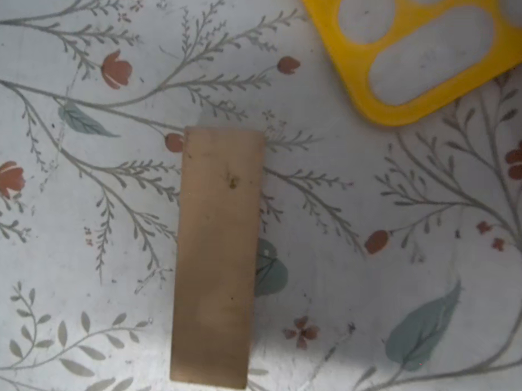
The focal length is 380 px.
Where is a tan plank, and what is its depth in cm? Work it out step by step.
Location: (224, 154)
Opposite edges: (177, 254), (255, 260)
Span in pixels = √((255 − 177)² + (260 − 254)²) = 78 px
Physical span ≈ 2.4 cm
Distance from the camera = focal length × physical span ÷ span in pixels = 380 × 2.4 ÷ 78 = 11.7 cm
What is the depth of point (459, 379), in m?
0.124
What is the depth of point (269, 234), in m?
0.129
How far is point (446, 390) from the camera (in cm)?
12.4
